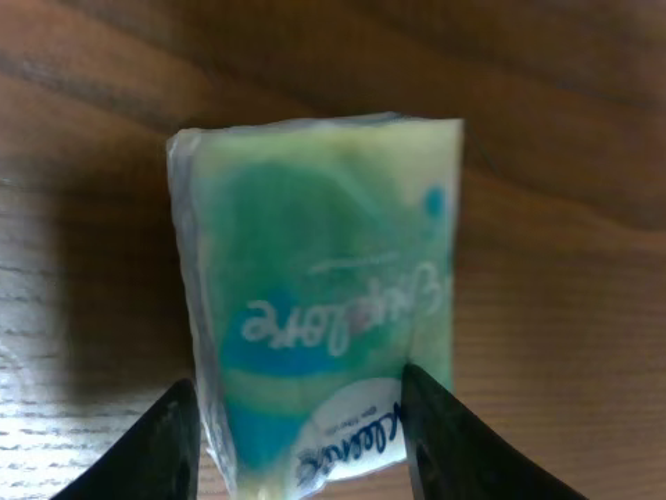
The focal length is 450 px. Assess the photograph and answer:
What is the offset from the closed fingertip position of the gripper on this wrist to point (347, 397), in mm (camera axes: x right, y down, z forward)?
(13, -5, -3)

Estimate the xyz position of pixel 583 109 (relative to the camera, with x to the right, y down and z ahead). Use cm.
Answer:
(7.4, -4.2, 14.1)

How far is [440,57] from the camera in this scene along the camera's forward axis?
116mm

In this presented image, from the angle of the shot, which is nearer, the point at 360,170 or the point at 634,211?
the point at 360,170

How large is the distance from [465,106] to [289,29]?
0.052 meters

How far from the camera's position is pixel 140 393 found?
9.8cm

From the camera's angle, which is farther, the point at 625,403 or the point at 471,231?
the point at 625,403

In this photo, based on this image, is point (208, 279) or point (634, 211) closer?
point (208, 279)

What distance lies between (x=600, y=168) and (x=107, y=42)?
0.144m

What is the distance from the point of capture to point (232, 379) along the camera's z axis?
0.084 m

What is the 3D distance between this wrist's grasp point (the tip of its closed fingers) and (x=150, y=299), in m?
0.038

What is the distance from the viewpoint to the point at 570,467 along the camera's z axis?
0.572 feet

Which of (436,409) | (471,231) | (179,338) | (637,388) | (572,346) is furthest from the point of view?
(637,388)

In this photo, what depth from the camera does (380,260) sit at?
9.1cm

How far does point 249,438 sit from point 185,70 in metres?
0.075

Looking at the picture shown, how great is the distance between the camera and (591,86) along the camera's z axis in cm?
14.1

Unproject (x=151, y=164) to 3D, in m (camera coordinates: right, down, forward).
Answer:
(-0.038, -0.018, 0.090)

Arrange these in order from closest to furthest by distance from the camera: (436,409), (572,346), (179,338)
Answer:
(436,409) → (179,338) → (572,346)

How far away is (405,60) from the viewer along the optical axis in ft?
0.367

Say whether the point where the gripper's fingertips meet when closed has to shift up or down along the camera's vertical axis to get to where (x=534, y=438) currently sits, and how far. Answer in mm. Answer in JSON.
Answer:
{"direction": "down", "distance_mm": 30}

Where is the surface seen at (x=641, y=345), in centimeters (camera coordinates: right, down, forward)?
(11.3, 3.5, 17.8)

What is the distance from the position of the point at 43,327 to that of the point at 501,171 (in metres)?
0.122

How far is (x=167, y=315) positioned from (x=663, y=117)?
6.59 inches

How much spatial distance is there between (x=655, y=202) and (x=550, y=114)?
6.0 centimetres

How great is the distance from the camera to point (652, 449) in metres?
0.196

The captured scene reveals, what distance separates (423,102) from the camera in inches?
4.58

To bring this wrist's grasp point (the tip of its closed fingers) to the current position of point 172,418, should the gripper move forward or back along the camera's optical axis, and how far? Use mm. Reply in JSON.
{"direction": "back", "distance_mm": 23}
